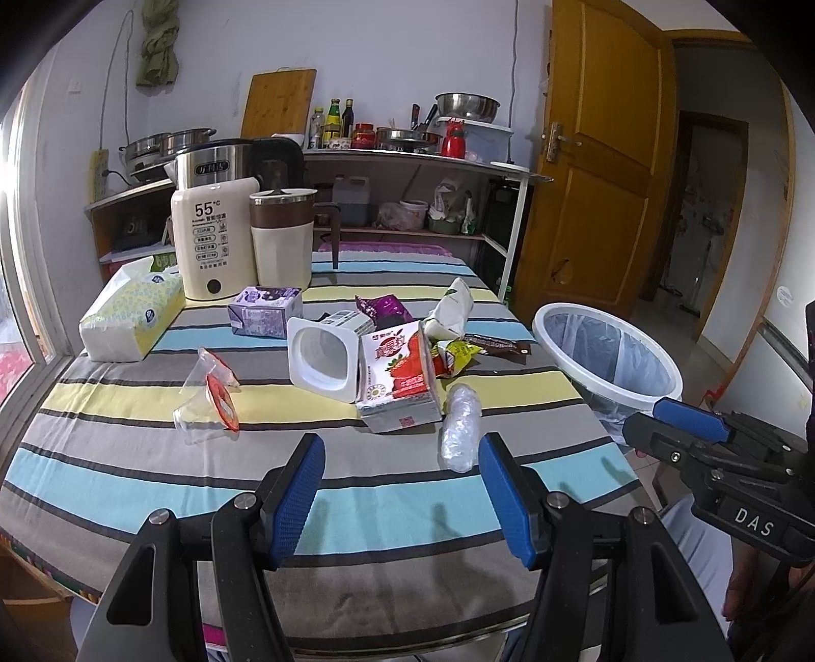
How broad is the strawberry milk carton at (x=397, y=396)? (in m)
0.053 m

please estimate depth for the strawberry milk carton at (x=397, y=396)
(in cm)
19.9 cm

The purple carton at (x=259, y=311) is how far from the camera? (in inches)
11.5 in

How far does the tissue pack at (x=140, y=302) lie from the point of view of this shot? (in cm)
25.6 cm

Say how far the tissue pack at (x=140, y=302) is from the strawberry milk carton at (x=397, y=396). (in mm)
312 mm

